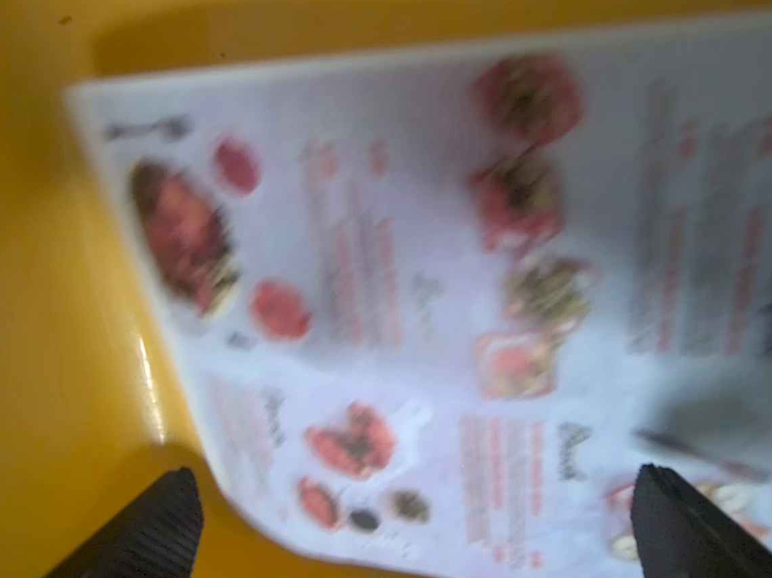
For the DIM SUM INN menu near (x=514, y=268) to come early in a sideways sweep across the picture, which side should the sweep start on, left or right?
Right.
Right or left: which direction should I push the DIM SUM INN menu near (x=514, y=268) to widen its gap from the photo's centre line?
Right.
